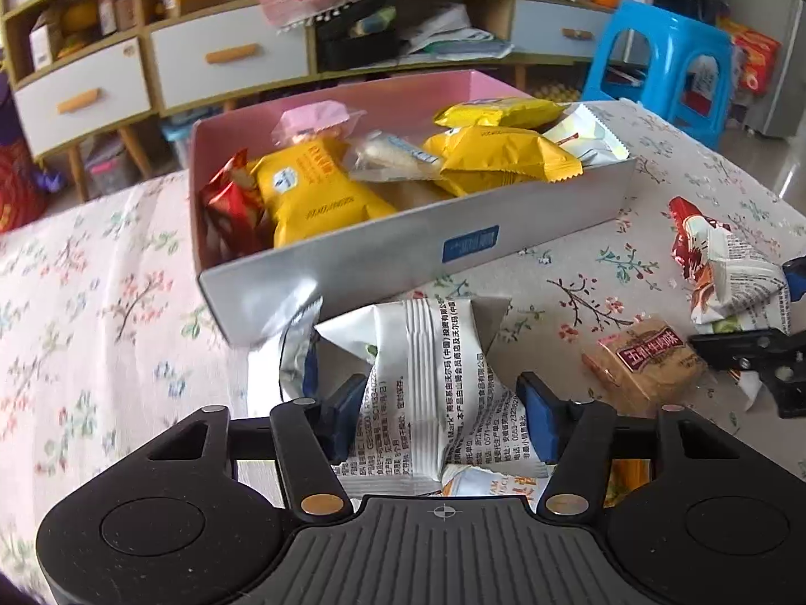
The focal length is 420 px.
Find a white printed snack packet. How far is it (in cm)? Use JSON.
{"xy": [434, 407], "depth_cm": 12.2}
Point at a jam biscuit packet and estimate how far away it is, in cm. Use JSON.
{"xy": [490, 111], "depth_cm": 26.7}
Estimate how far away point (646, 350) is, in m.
0.157
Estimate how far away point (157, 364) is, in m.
0.165
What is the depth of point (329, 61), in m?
0.868
